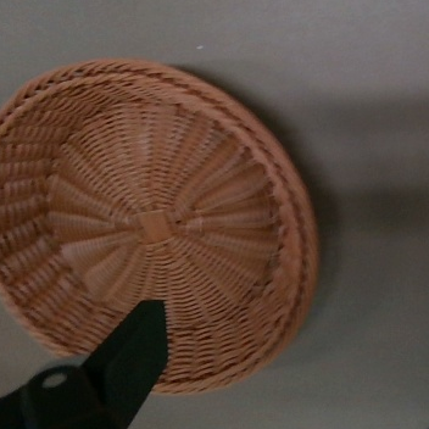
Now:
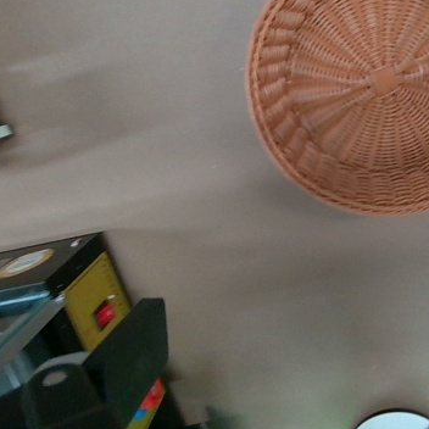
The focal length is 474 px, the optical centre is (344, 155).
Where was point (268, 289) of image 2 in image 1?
hidden
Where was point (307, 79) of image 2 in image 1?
[69, 203]
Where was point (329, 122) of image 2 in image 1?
[92, 257]
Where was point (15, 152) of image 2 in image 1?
out of view
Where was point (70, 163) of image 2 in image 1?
out of view
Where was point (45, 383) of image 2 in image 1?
on the gripper
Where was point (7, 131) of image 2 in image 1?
out of view
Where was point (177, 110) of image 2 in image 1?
out of view
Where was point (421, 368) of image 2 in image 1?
out of view
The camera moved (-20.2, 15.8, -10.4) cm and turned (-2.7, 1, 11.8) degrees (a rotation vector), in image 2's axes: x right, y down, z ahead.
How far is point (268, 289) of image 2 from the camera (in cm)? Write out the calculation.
In image 1: hidden, so can't triangulate
Estimated depth: about 62.6 cm
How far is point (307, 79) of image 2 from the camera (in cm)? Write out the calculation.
In image 1: (69, 203)
Lens distortion: small
With the camera's turn undone = (69, 203) rotated by (2.7, -1, -11.8) degrees = (73, 237)
Disparity in x = 73 - 307 = -234 px
Pixels from centre = 73 - 344 = -271 px
Depth = (focal length * move right - pixels from centre * move ahead) / disparity = (474 * (-20.2) - (-271) * (-10.4)) / (-234) = (-9574.8 - 2818.4) / (-234) = -12393.2 / (-234) = 53.0 cm
